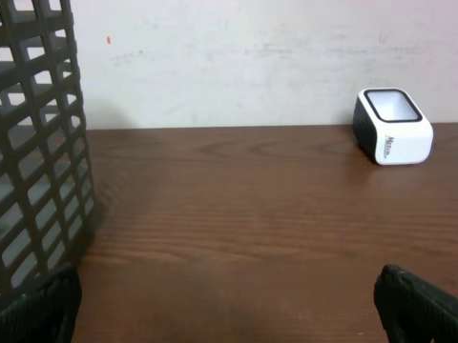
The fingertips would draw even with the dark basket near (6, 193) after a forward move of 4.3 inches.
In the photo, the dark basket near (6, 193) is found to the left of the gripper.
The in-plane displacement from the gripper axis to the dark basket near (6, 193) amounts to 5.9 inches to the left and 1.3 inches down.
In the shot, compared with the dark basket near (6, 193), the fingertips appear lower.
